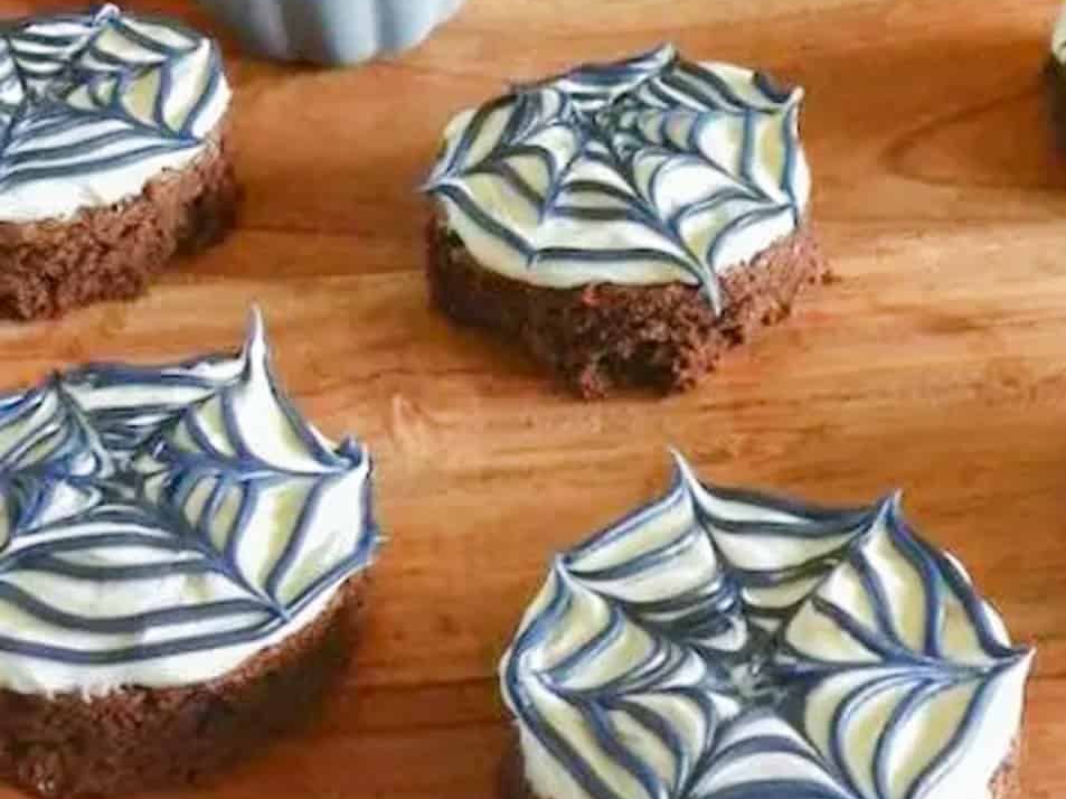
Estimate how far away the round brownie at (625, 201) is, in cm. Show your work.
Edge pixels: (425, 258), (820, 258)
Actual size ≈ 6.8 cm
Apparent size = 820 - 425 = 395 px
Focal length ≈ 1710 px
Distance = focal length × actual size / apparent size = 1710 × 6.8 / 395 = 29.4 cm
